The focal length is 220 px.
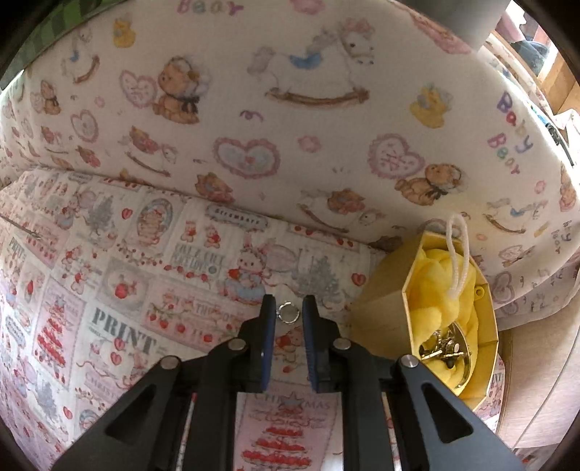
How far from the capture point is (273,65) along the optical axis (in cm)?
6.2

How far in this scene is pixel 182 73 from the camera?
66 millimetres

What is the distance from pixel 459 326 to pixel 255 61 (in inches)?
7.75

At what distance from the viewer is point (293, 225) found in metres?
0.153

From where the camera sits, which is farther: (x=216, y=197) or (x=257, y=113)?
(x=216, y=197)

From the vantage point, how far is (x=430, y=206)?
10.8 cm

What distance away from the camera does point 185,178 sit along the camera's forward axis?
0.133 meters

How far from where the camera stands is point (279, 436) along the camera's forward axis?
91 millimetres

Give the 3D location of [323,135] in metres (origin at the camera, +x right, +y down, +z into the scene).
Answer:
(0.015, -0.048, 0.088)

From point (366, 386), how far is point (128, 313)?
13.4cm

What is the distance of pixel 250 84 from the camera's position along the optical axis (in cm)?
7.1

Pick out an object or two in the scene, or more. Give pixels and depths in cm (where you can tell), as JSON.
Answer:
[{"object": "wooden panel", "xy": [537, 380]}, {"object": "small silver ring", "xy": [288, 312]}, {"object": "yellow octagonal jewelry box", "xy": [384, 308], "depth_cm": 9.4}]

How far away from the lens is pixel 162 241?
0.431 feet

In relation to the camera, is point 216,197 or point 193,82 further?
point 216,197

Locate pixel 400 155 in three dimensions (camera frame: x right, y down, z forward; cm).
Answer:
(5.1, -4.0, 8.6)

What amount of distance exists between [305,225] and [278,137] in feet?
0.238

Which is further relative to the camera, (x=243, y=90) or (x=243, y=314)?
(x=243, y=314)

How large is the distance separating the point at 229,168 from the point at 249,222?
0.042m
